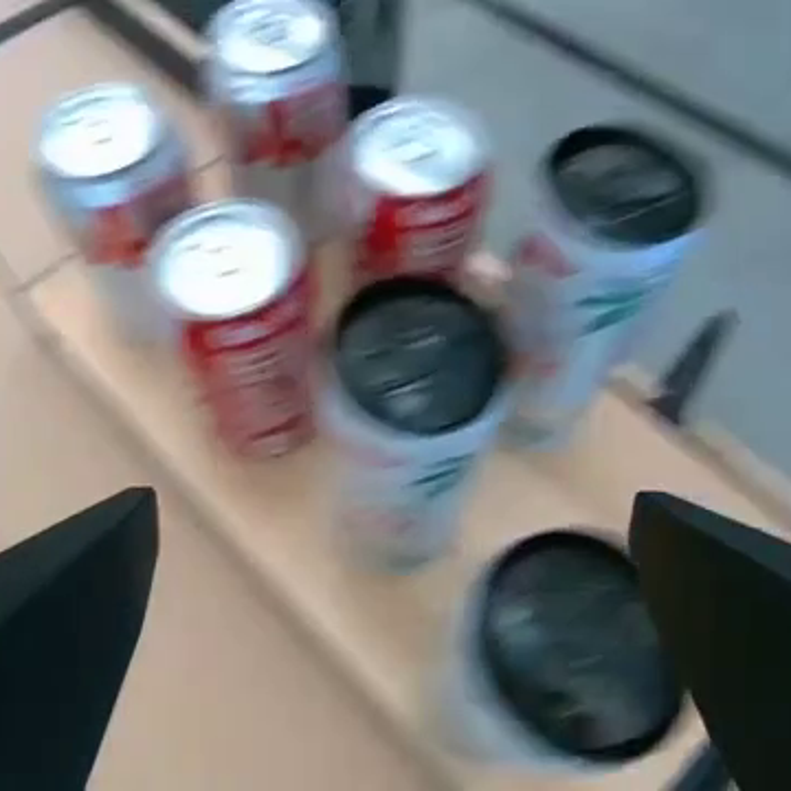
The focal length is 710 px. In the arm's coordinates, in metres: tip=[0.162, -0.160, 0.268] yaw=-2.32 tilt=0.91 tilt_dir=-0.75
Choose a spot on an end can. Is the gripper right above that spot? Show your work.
End can: pixel (561, 638)
Going straight down, the gripper lands at: (363, 731)
Gap right in the image ≈ 0.044 m
Gap up in the image ≈ 0.000 m
Image right, in the arm's axes = (cos(yaw), sin(yaw)) = (cos(-2.32), sin(-2.32)) = (-0.681, -0.732)
Image up, in the arm's axes = (-sin(yaw), cos(yaw)) = (0.732, -0.681)
Move = gap right × image right + gap up × image up = 0.044 × (-0.681, -0.732) + 0.000 × (0.732, -0.681) = (-0.030, -0.032) m
Target = tip + move = (0.162, -0.160) + (-0.030, -0.032) = (0.132, -0.192) m
Length of the move = √((-0.030)² + (-0.032)²) = 0.044 m
Lined up (within 0.02 m)? 0.044 ≥ 0.02, so no
